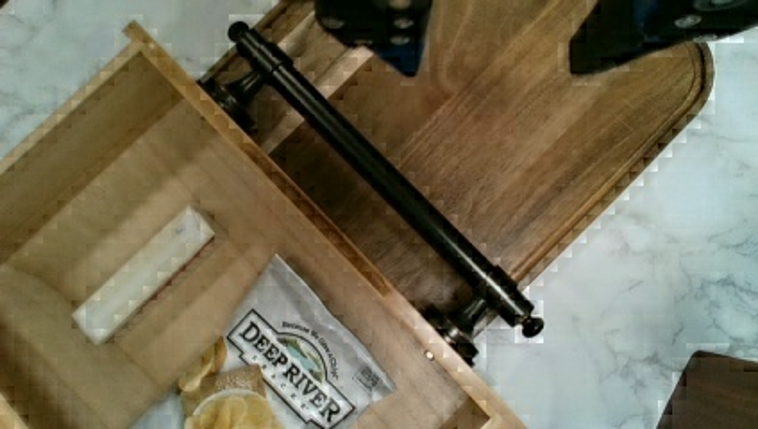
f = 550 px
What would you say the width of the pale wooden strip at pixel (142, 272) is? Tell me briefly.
Somewhere near 1.2 in.
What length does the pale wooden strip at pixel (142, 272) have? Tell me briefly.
4.4 in end to end.
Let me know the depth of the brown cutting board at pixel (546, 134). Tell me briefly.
17.5 in or so.
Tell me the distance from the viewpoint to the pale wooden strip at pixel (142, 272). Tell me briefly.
About 15.7 in from the camera.
